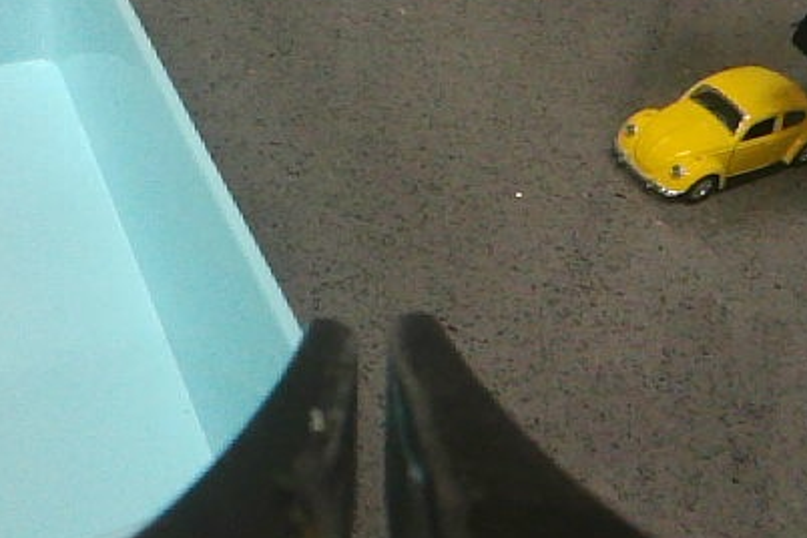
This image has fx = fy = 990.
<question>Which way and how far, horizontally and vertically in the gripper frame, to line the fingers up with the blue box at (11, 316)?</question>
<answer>Move 0.129 meters left and 0.112 meters down.</answer>
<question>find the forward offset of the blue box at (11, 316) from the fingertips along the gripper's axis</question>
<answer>0.226 meters more.</answer>
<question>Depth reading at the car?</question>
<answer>Close to 0.453 meters.</answer>
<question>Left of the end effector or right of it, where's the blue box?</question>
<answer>Looks like left.</answer>
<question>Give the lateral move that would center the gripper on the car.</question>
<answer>Should be 0.176 meters right.</answer>
